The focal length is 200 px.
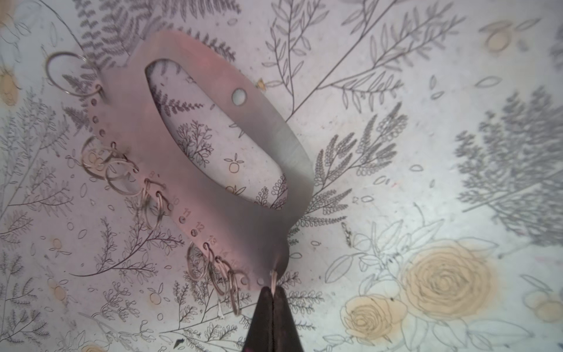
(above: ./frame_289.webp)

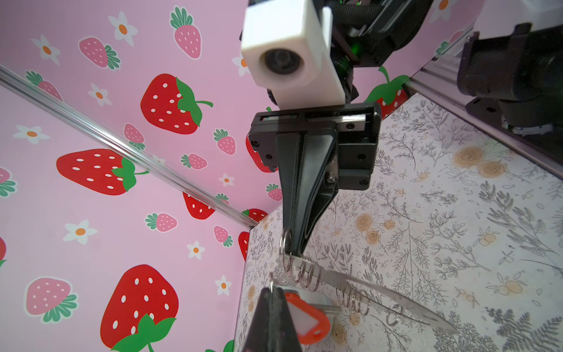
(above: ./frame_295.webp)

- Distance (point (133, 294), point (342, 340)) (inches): 20.0
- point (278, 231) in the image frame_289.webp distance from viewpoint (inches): 4.3
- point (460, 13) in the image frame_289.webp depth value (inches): 3.1
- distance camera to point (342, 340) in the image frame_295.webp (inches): 13.5
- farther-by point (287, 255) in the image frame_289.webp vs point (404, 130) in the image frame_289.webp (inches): 0.9
